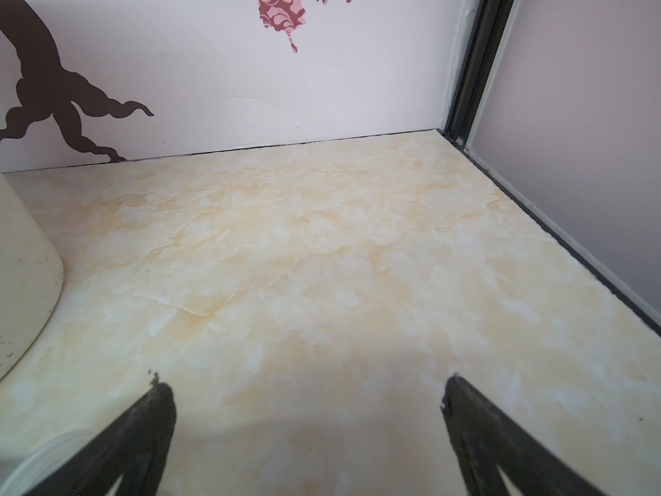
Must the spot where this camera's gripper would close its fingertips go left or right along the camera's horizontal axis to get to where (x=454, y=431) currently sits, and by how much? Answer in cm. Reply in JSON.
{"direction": "right", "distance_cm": 4.9}

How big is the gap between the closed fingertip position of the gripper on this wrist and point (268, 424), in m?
0.090

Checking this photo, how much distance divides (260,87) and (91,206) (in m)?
0.271

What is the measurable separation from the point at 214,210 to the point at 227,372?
6.98 inches

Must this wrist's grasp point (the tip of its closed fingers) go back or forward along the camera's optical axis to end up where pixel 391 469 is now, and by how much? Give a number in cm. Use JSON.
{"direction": "forward", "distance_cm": 5.8}

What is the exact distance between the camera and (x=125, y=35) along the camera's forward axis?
333 millimetres

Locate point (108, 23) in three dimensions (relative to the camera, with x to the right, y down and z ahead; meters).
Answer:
(-0.285, -0.270, 0.322)

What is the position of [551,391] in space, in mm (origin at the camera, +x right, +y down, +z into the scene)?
(133, 81, 185)

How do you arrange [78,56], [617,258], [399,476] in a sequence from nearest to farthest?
[399,476]
[617,258]
[78,56]

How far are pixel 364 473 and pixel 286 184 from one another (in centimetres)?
27.2

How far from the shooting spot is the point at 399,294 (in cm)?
23.0

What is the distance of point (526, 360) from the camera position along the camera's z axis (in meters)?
0.198

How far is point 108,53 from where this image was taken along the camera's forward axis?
1.117 ft

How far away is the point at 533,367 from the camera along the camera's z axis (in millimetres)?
194

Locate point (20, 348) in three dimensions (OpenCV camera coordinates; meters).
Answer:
(-0.221, 0.067, 0.183)

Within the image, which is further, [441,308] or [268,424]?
[441,308]

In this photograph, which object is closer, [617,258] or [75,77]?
[617,258]

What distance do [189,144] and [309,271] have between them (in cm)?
32.8

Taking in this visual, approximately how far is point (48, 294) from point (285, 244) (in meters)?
0.196

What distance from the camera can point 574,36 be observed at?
0.308 metres

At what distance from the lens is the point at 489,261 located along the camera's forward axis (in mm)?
257

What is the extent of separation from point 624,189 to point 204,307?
0.397m

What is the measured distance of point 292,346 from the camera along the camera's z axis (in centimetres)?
19.8

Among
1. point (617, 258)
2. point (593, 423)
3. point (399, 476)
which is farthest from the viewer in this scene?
point (617, 258)

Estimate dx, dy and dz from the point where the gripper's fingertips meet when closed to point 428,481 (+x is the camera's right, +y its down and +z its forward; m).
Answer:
(0.058, 0.065, 0.056)

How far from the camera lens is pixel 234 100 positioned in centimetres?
40.5

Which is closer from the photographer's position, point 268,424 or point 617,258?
point 268,424
